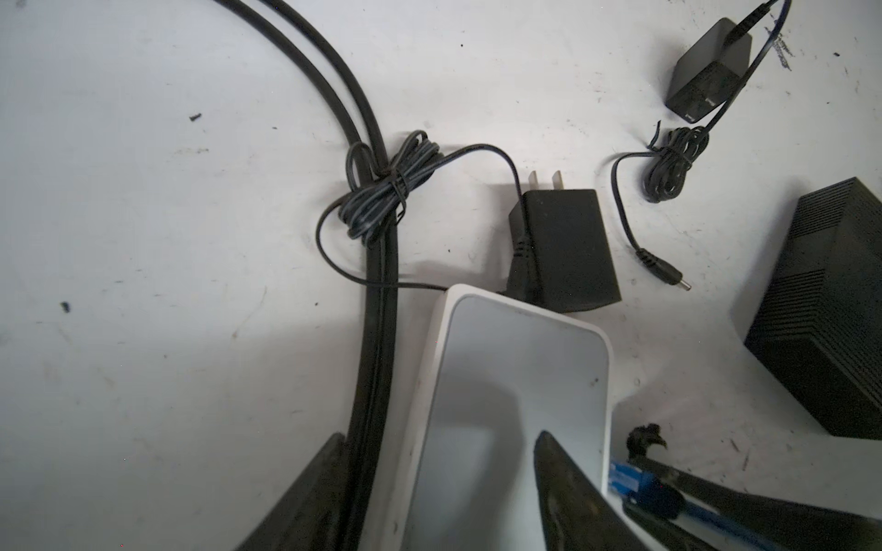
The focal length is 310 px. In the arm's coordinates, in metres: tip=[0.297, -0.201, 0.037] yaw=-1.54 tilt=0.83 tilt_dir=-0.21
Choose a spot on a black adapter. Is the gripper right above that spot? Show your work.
Black adapter: pixel (562, 276)
Spot straight below the gripper: (434, 446)
Offset right in the picture ≈ 0.054 m
Offset up in the picture ≈ 0.055 m
Picture right, in the arm's axes = (cos(yaw), sin(yaw)) = (cos(-1.54), sin(-1.54)) = (0.031, -1.000)
Picture up, in the arm's axes = (-sin(yaw), cos(yaw)) = (1.000, 0.031)
Move = offset right × picture right + offset up × picture up = 0.054 × (0.031, -1.000) + 0.055 × (1.000, 0.031) = (0.057, -0.052) m
Target = tip + move = (0.297, -0.201) + (0.057, -0.052) = (0.354, -0.253) m
Length of the move = √(0.057² + (-0.052)²) = 0.077 m
Lined up (within 0.02 m)? 0.077 ≥ 0.02, so no
